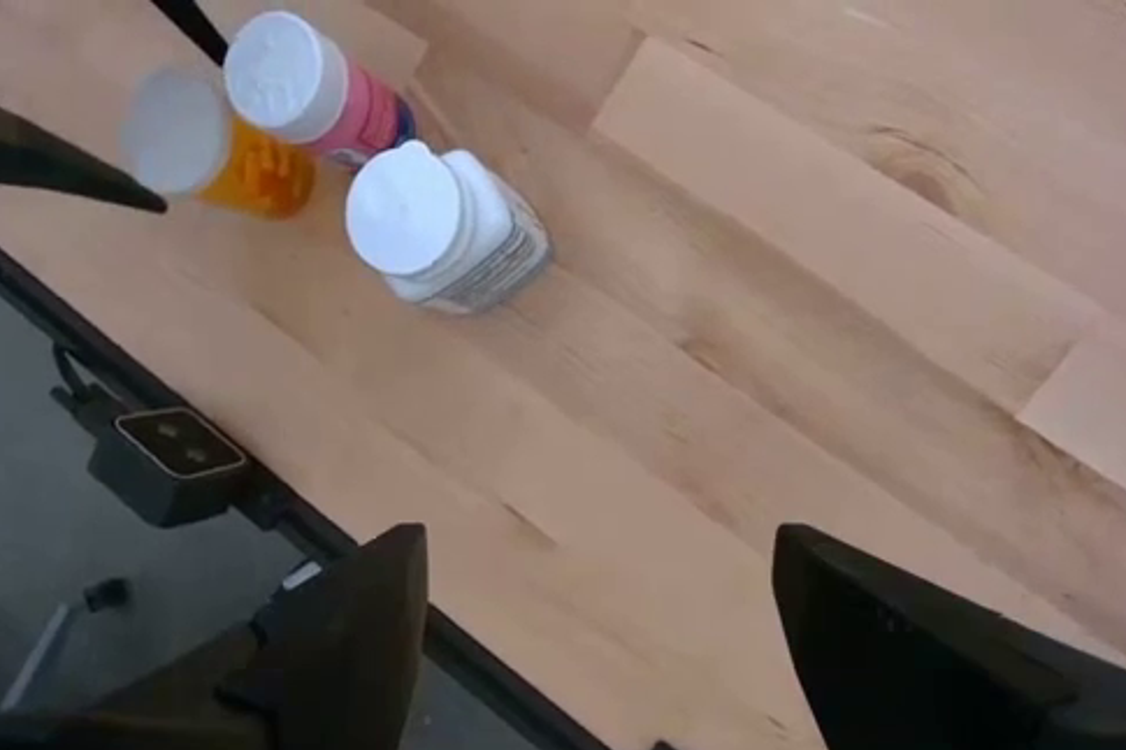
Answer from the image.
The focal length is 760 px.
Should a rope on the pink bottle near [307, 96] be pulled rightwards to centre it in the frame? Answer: yes
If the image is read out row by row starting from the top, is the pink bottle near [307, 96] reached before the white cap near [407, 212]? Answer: yes
